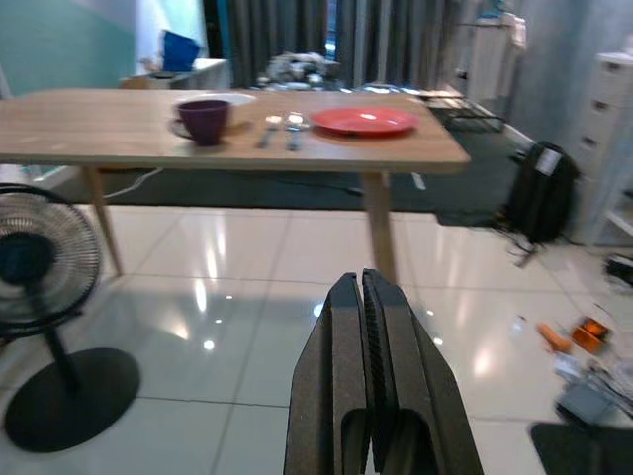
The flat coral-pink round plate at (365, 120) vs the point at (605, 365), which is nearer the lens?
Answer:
The flat coral-pink round plate at (365, 120).
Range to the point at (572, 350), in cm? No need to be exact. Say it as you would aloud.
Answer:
One hundred fifteen centimetres.
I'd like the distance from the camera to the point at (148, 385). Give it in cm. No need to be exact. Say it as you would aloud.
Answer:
One hundred six centimetres.
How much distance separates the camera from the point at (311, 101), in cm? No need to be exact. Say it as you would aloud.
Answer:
Ninety-nine centimetres.
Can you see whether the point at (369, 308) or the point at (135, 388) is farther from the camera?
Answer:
The point at (135, 388).
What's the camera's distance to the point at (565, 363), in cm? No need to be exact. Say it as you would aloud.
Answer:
One hundred eleven centimetres.
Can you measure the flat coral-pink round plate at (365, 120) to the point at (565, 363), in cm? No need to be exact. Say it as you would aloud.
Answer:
Ninety centimetres.
